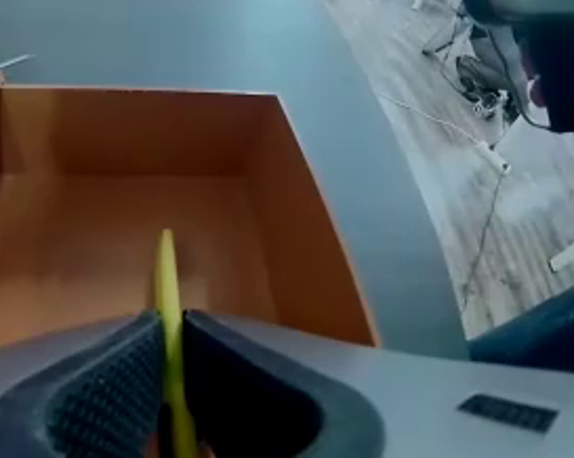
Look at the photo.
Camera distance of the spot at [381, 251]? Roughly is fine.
176 mm

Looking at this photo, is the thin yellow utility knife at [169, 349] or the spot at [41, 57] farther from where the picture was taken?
The spot at [41, 57]

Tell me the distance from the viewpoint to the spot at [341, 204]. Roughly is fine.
184 mm

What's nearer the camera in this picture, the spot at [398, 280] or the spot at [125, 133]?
The spot at [125, 133]

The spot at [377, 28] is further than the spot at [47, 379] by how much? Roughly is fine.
2453 mm

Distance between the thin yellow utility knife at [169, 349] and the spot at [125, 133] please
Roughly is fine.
89 mm

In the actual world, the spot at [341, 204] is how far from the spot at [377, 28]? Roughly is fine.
2975 mm

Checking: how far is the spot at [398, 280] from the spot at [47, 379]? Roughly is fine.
155 mm

